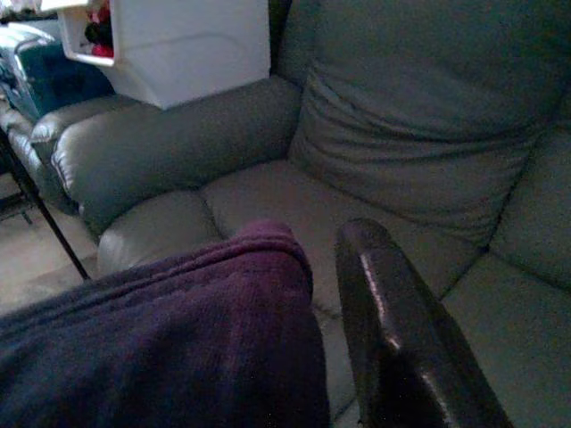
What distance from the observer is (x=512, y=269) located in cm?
58.4

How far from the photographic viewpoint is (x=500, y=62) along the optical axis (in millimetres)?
553

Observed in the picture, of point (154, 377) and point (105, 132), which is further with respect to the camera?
point (105, 132)

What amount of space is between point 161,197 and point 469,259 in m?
0.577

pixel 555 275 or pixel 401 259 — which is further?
pixel 555 275

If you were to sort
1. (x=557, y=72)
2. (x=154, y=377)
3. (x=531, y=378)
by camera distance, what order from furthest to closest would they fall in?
1. (x=557, y=72)
2. (x=531, y=378)
3. (x=154, y=377)

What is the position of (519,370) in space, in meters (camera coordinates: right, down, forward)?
(0.286, 0.197, 0.436)

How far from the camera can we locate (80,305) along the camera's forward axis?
7.3 cm

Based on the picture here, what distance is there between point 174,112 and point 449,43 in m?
0.537

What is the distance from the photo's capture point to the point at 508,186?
61.2 cm

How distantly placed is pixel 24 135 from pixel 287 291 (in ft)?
4.247

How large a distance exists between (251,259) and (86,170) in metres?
0.688

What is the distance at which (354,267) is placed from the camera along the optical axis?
0.078 meters

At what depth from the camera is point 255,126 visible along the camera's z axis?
828mm

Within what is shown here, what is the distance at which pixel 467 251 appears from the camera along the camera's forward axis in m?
0.620

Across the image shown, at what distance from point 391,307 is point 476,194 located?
647 millimetres

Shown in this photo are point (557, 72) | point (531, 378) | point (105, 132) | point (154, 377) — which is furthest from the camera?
point (105, 132)

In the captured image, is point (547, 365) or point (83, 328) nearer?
point (83, 328)

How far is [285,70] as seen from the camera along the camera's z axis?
0.906 meters

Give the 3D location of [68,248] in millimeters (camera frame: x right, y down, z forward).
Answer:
(-627, 116, 1046)

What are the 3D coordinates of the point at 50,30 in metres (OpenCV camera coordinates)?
(-0.615, -0.468, 0.952)

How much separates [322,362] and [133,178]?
693mm

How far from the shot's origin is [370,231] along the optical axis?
0.082m
